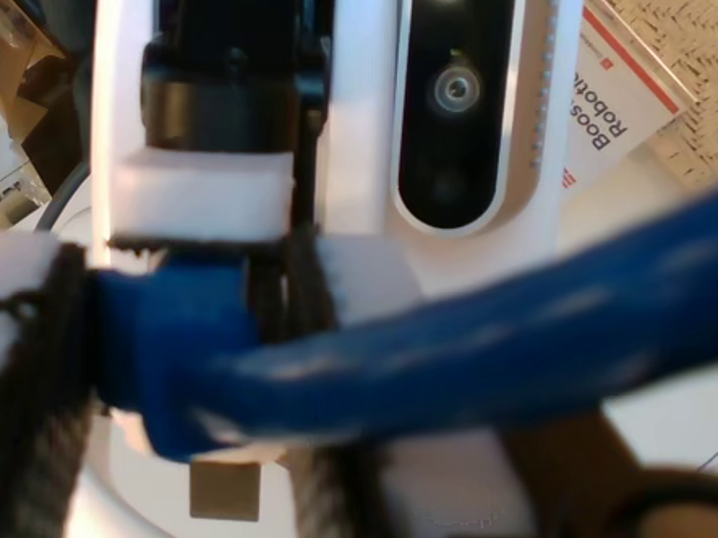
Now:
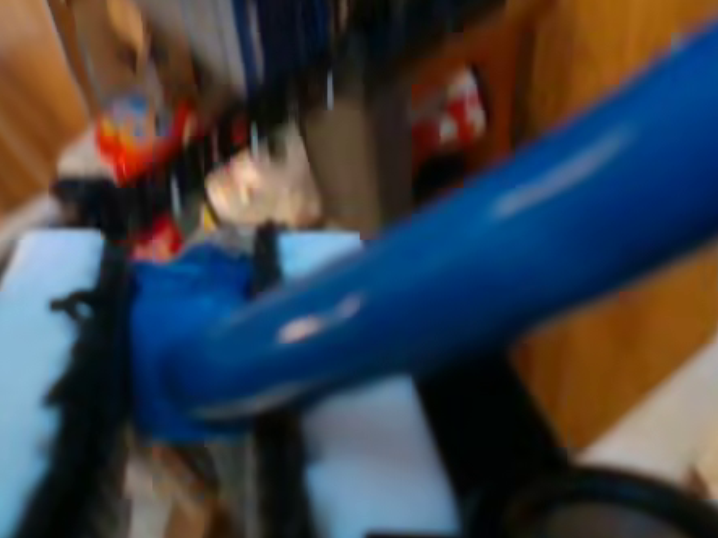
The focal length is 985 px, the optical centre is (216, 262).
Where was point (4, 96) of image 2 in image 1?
out of view
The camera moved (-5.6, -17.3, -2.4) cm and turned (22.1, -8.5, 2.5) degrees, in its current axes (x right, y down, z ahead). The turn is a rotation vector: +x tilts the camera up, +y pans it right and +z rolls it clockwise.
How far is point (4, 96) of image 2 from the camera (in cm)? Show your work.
Match in image 1: out of view, so can't triangulate
Estimated depth ≈ 209.6 cm
